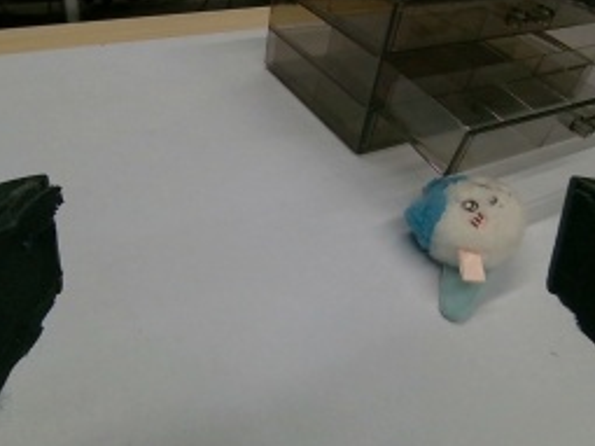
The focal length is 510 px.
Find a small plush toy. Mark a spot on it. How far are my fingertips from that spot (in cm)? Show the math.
Where the fingertips would meet: at (316, 198), depth: about 11.2 cm
Small plush toy: at (465, 218), depth: about 25.2 cm
Forward = object depth - fingertip depth = 25.2 - 11.2 = 14.0 cm
Right of the fingertips: about 8.7 cm
Down from the fingertips: about 1.2 cm
Total distance = sqrt(forward^2 + right^2 + down^2) = sqrt(14.0^2 + 8.7^2 + 1.2^2) = 16.5 cm
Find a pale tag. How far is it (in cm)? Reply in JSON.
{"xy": [472, 262], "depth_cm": 24.1}
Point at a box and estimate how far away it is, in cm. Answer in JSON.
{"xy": [444, 47], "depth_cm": 31.1}
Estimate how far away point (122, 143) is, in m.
0.320
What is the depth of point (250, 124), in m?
0.353
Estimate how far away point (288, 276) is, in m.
0.252
